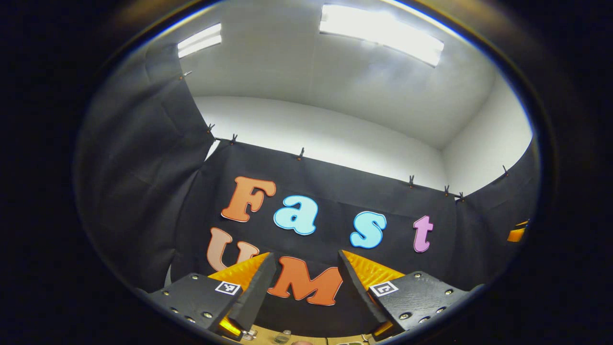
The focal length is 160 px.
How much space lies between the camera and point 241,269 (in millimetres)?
86
